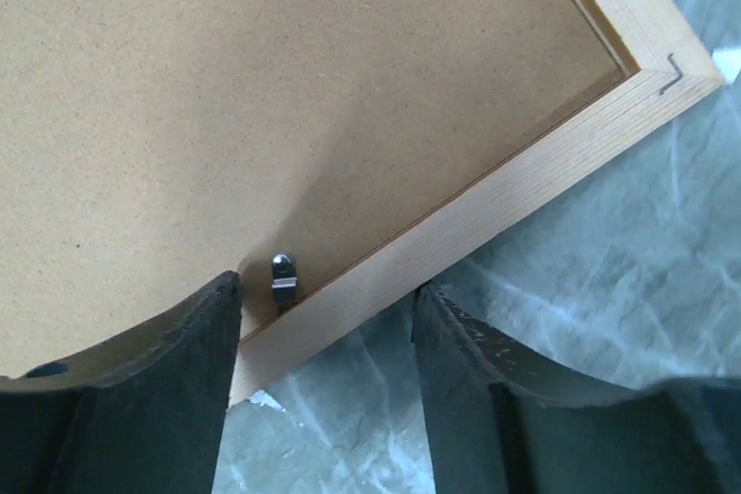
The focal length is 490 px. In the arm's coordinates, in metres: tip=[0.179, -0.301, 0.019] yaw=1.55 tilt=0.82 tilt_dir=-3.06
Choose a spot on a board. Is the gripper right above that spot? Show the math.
Board: at (163, 117)
Spot straight below the gripper: (329, 284)
Error right in the picture: about -0.052 m
Error up in the picture: about 0.051 m
Picture right, in the arm's axes = (cos(yaw), sin(yaw)) = (cos(1.55), sin(1.55)) = (0.021, 1.000)
Picture up, in the arm's axes = (-sin(yaw), cos(yaw)) = (-1.000, 0.021)
Move = error right * picture right + error up * picture up = -0.052 * (0.021, 1.000) + 0.051 * (-1.000, 0.021) = (-0.052, -0.051) m
Target = tip + move = (0.179, -0.301) + (-0.052, -0.051) = (0.127, -0.352) m
Distance to move = sqrt((-0.052)^2 + (-0.051)^2) = 0.073 m
Lined up (within 0.02 m)? 0.073 >= 0.02, so no
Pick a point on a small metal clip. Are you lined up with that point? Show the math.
Small metal clip: at (282, 263)
Spot straight below the gripper: (329, 284)
Error right in the picture: about -0.014 m
Error up in the picture: about 0.007 m
Picture right, in the arm's axes = (cos(yaw), sin(yaw)) = (cos(1.55), sin(1.55)) = (0.021, 1.000)
Picture up, in the arm's axes = (-sin(yaw), cos(yaw)) = (-1.000, 0.021)
Move = error right * picture right + error up * picture up = -0.014 * (0.021, 1.000) + 0.007 * (-1.000, 0.021) = (-0.007, -0.014) m
Target = tip + move = (0.179, -0.301) + (-0.007, -0.014) = (0.172, -0.315) m
Distance to move = sqrt((-0.007)^2 + (-0.014)^2) = 0.016 m
Lined up (within 0.02 m)? 0.016 < 0.02, so yes
